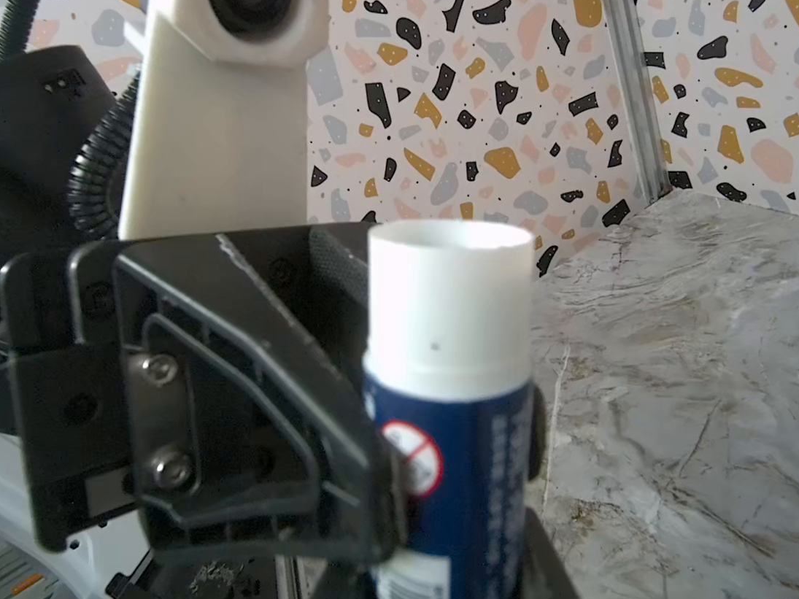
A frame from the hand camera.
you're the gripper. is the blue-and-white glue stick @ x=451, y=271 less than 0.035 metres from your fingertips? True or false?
false
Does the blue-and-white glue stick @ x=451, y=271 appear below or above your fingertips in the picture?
above
